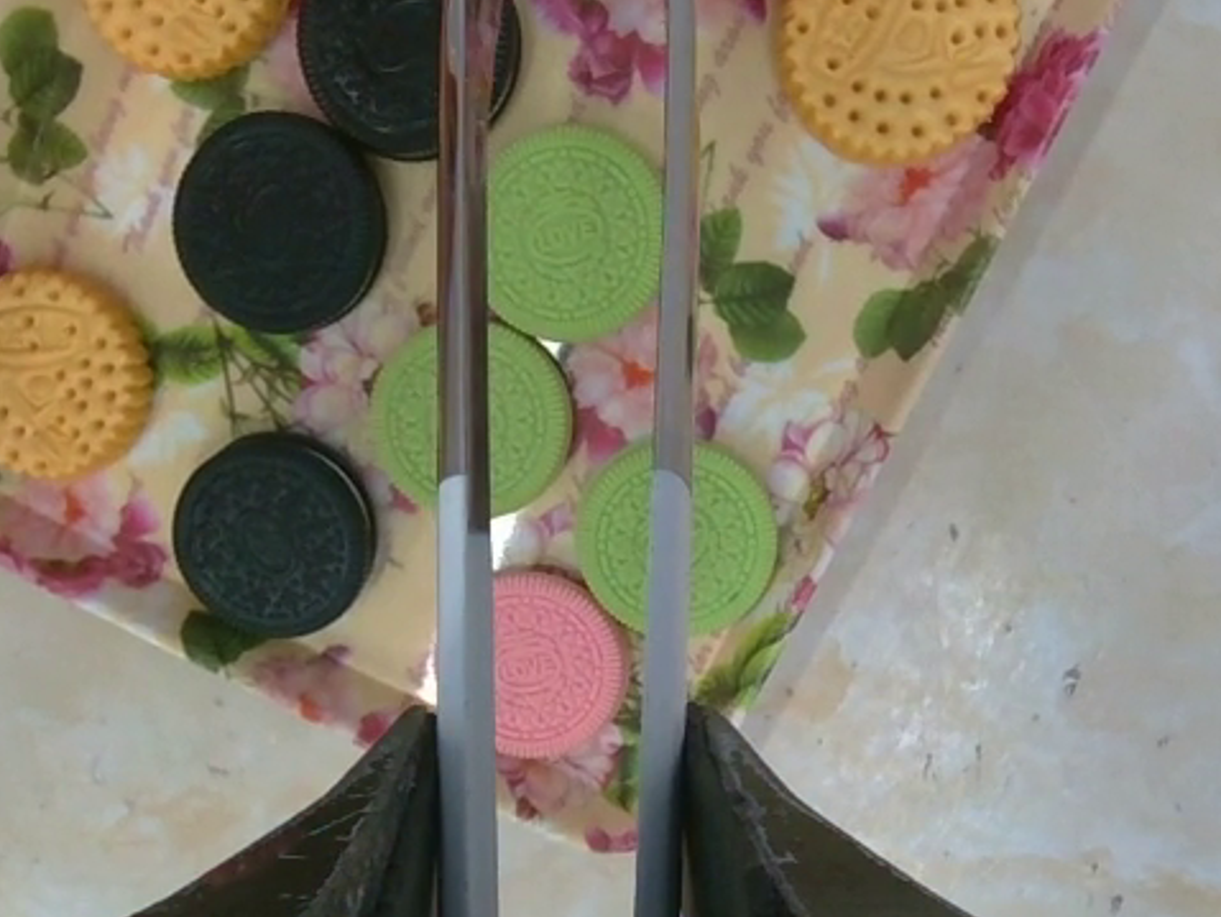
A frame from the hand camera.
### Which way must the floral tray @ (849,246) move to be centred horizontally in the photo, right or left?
Left.

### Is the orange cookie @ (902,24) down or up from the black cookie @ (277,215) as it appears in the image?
Up.

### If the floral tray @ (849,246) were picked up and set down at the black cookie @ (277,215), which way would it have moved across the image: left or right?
Left.

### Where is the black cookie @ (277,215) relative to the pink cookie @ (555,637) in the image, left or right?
Left.

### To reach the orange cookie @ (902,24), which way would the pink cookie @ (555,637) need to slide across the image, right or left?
Right.

